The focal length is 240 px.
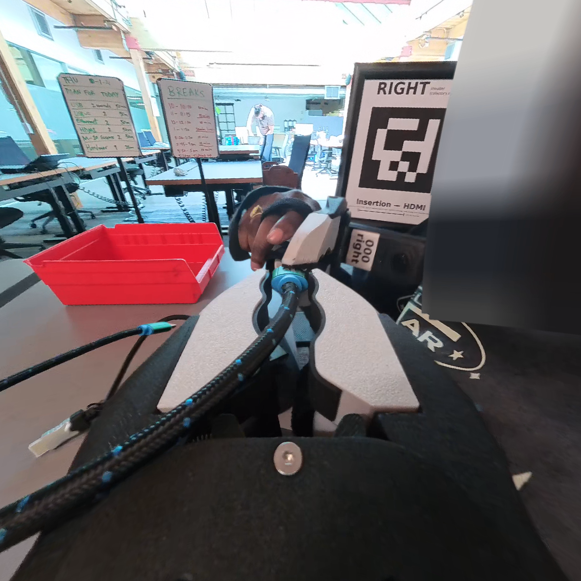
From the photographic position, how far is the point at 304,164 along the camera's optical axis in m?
2.024

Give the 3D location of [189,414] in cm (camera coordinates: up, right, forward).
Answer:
(-3.1, -2.5, 6.1)

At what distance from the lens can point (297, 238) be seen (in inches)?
5.59

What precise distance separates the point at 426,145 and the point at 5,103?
603.4 cm

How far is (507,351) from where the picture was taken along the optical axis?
0.621ft

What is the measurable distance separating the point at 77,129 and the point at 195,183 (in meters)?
0.586

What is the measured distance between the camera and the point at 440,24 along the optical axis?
4.145 metres

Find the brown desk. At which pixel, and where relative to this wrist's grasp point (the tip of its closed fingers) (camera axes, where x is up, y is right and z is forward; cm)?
[30,339], offset (-9.1, -42.9, 26.0)

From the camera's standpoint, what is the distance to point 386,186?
20.82 inches

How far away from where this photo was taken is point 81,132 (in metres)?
1.149

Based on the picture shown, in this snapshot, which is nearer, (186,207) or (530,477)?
(530,477)

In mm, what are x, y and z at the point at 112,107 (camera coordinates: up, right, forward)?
(868, -846, 1158)

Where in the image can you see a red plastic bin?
(126,264)

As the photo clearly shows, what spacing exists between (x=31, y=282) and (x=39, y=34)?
22.179 feet

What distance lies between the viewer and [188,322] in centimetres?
9.0

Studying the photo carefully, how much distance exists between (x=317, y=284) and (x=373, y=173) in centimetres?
51.2

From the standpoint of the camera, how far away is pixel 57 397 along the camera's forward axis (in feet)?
1.023

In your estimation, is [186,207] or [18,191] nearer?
[18,191]

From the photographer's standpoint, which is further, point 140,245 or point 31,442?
point 140,245
